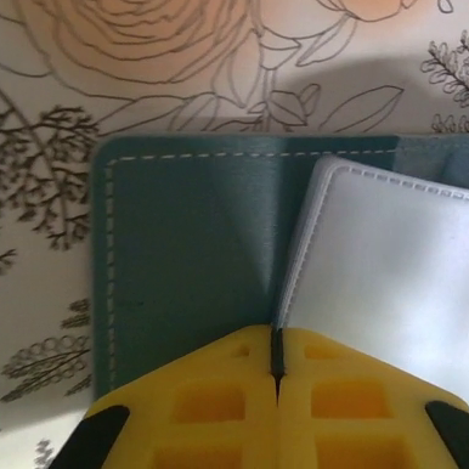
Please say distance from gripper finger tip until the card holder at 185,238. Roughly is fine.
3 cm in a straight line.
The pale sleeve at 446,287: nearer than 7 cm to the end effector's fingertips?
Yes.
